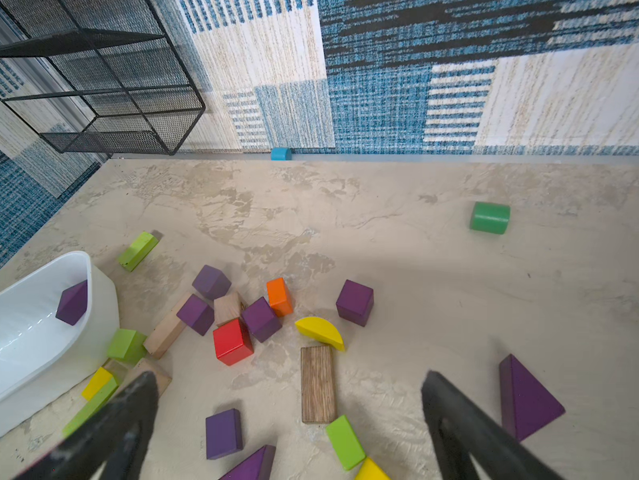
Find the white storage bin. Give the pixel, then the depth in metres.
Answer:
[15, 332], 0.350 metres

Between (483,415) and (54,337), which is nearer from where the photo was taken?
(483,415)

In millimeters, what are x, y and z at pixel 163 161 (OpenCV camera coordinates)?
(-351, -163, 568)

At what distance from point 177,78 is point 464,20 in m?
0.44

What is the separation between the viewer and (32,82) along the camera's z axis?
0.53 meters

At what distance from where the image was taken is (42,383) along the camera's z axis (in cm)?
26.1

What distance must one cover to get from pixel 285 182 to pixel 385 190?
0.16 meters

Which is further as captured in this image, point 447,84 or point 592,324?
point 447,84

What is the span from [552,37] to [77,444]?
474 millimetres

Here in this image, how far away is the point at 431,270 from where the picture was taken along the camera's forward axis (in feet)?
1.03

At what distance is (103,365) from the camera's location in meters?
0.31

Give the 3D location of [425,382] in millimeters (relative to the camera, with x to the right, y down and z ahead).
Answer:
(37, 47, 101)

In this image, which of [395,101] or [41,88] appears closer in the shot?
[395,101]

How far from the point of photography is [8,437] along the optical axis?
0.28 m

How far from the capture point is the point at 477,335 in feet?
0.88

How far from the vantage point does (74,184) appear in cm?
63.1

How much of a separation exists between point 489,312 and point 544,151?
264mm

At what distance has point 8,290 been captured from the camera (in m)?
0.32
